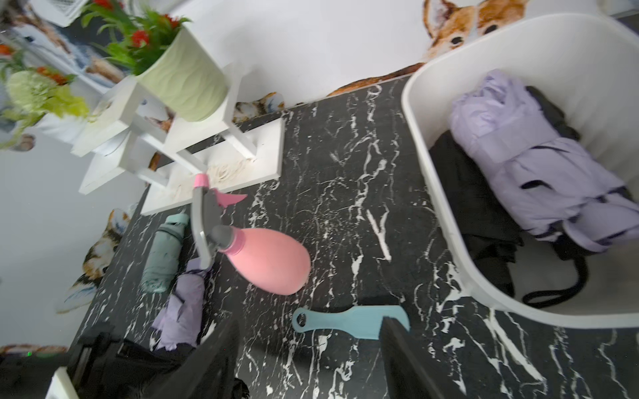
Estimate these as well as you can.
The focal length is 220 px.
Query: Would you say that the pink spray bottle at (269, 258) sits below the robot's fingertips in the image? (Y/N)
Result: N
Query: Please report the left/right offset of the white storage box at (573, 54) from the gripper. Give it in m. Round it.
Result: 0.25m to the right
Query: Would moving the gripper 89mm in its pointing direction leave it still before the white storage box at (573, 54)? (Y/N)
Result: Y
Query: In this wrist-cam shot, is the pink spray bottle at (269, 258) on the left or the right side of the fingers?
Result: left
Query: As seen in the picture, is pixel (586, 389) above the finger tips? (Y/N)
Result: N
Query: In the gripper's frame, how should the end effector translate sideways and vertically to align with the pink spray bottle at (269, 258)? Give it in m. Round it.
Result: 0.05m to the left, then 0.10m down
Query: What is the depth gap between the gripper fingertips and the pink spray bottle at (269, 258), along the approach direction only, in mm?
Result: 165mm
